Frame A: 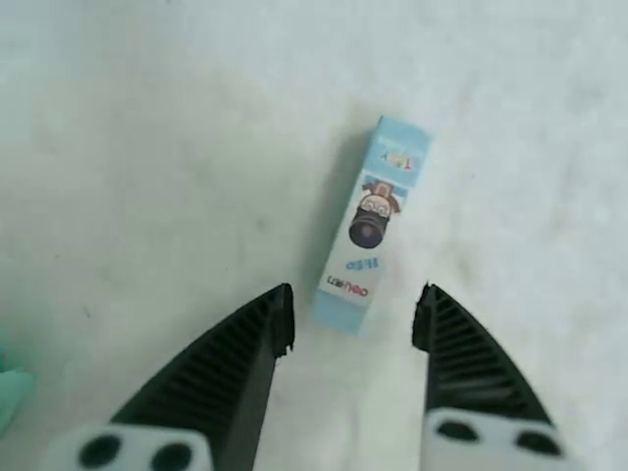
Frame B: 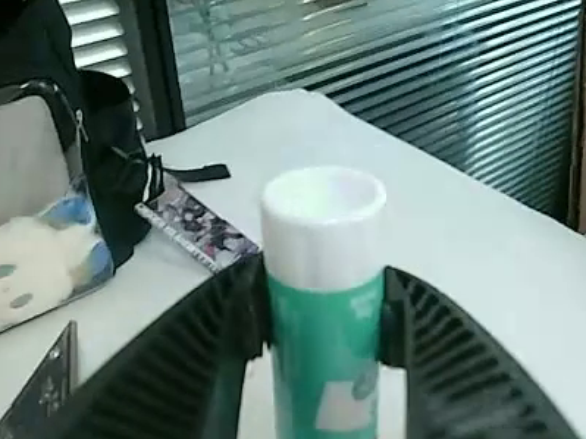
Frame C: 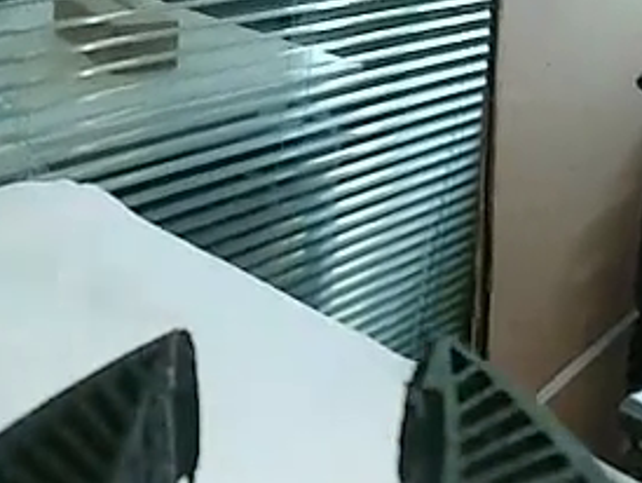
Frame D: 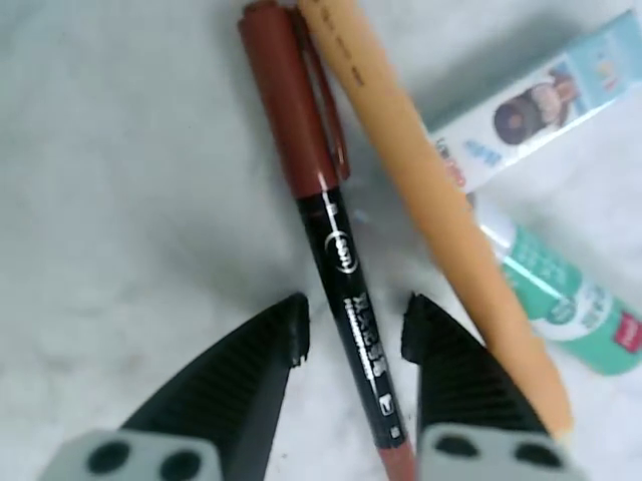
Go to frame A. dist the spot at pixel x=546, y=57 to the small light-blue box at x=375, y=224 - 3.4 in.
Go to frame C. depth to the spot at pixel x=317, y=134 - 47.5 in.
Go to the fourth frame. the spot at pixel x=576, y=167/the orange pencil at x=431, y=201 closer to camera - The orange pencil at x=431, y=201.
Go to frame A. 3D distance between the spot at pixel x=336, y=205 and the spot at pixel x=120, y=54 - 3.5 in.
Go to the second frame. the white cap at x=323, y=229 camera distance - 4.5 in.
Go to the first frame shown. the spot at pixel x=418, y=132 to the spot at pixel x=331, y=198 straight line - 1.6 in.
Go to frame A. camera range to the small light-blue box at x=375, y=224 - 4.7 in.
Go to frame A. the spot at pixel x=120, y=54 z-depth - 5.8 in.
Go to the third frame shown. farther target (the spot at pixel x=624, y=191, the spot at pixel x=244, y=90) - The spot at pixel x=624, y=191.
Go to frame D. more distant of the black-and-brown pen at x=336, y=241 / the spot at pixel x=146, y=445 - The black-and-brown pen at x=336, y=241.
